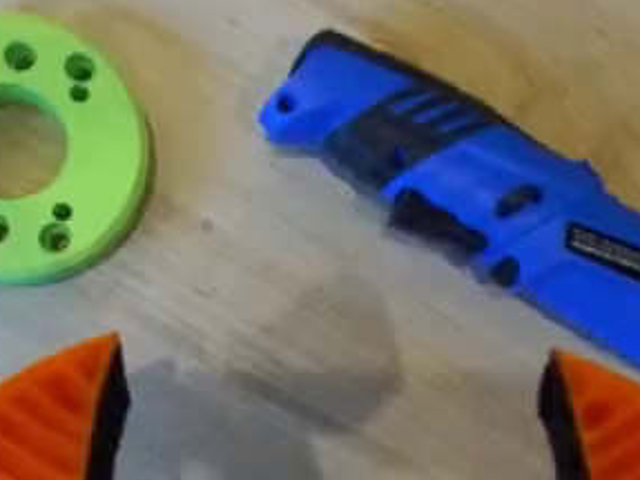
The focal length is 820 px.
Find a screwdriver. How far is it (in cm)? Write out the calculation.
Position in the image: (485, 193)
Edge pixels: (513, 292), (588, 165)
Size in the image = sqrt((588 - 513)**2 + (292 - 165)**2) = 147 px
Physical size ~ 5.0 cm
Depth = focal length * physical size / size in the image = 820 * 5.0 / 147 = 27.9 cm
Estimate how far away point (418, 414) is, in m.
0.304
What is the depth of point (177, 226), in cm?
29.2
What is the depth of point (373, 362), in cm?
30.3
